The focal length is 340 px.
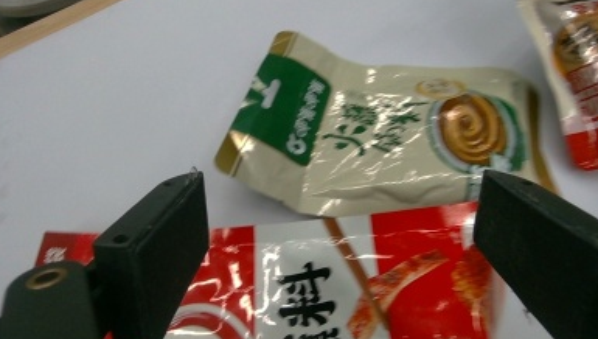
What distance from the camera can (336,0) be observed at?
298mm

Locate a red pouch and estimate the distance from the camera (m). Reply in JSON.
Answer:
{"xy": [302, 294], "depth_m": 0.153}

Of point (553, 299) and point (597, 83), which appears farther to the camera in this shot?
point (597, 83)

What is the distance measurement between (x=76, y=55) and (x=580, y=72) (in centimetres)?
36.9

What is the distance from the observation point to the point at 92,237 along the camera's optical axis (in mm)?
168

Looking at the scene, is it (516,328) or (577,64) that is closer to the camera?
(516,328)

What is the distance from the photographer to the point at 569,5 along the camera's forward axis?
7.18 inches

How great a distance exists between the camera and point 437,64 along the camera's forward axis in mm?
238

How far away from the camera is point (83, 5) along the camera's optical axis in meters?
0.387

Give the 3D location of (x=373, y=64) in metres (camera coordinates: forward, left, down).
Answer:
(0.247, -0.055, -0.077)

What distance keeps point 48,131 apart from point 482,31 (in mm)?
332

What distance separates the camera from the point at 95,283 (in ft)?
0.216

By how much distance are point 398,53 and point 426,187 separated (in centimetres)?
12.7

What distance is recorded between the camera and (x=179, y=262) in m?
0.081

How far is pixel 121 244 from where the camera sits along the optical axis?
63 millimetres

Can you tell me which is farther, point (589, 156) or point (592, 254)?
point (589, 156)

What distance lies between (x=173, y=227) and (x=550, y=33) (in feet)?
0.715

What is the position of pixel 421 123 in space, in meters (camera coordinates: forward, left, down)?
(0.192, -0.071, -0.026)
